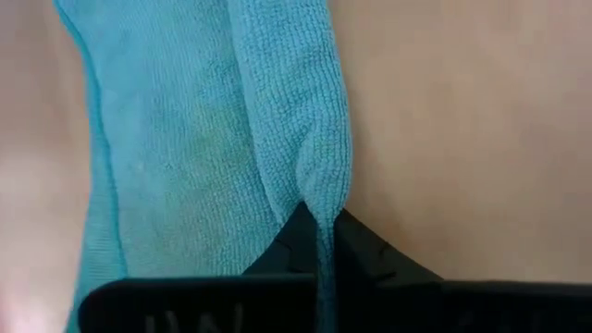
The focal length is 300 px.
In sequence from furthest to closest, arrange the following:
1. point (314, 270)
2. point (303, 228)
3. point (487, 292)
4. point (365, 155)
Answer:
point (365, 155) > point (303, 228) > point (314, 270) > point (487, 292)

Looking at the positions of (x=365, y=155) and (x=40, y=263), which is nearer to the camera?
(x=365, y=155)

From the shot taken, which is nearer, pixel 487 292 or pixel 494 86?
pixel 487 292

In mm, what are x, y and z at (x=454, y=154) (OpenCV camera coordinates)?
(49, -5, 94)

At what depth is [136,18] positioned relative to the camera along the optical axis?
136 millimetres

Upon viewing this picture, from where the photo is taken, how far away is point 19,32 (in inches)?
6.39

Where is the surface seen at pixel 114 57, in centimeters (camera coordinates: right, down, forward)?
(-8.7, -5.3, 14.0)

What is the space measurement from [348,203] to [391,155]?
2.2 cm

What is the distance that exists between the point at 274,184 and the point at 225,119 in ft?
0.114

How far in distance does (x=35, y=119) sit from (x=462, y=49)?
20.0 centimetres

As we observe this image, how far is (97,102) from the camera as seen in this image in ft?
0.472

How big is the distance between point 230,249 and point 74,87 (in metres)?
0.117

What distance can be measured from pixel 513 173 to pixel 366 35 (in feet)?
0.214

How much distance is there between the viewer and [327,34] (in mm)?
107

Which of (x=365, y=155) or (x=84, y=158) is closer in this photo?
(x=365, y=155)

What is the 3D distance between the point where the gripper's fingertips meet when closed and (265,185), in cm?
2.6

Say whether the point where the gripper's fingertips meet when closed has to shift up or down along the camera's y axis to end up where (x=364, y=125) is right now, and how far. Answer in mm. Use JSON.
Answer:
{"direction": "up", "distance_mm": 34}

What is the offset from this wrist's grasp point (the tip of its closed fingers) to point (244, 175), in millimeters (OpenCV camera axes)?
(-31, -17, 7)

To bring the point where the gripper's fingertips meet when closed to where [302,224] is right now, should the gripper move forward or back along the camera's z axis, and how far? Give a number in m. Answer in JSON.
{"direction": "back", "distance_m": 0.023}

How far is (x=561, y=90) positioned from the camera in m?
0.087

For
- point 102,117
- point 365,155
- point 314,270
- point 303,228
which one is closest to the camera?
point 314,270

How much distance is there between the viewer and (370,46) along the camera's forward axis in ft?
0.342

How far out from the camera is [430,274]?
0.201ft

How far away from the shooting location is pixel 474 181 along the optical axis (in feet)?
0.303

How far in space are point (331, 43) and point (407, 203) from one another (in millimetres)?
62

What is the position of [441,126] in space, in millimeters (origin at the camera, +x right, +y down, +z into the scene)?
(46, -14, 96)

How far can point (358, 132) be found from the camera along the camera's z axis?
0.104m
